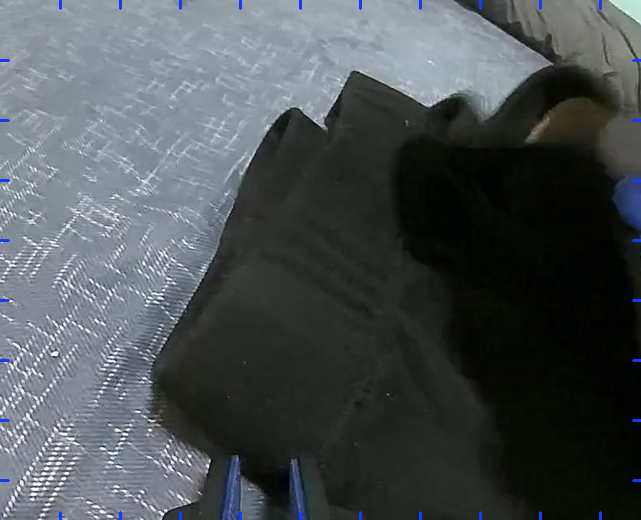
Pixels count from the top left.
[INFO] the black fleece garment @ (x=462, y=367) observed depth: 16.8 centimeters
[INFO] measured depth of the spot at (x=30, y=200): 15.4 centimeters
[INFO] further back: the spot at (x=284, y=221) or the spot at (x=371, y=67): the spot at (x=371, y=67)
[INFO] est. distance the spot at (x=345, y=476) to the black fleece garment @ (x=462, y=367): 6.2 centimeters
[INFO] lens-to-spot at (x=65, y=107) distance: 19.5 centimeters
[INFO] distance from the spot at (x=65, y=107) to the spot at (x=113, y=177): 5.5 centimeters
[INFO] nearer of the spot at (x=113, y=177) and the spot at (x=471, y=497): the spot at (x=471, y=497)
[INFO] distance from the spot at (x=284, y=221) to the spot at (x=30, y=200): 9.1 centimeters
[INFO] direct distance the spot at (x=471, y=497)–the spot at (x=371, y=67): 32.3 centimeters
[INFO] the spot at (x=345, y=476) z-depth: 13.0 centimeters
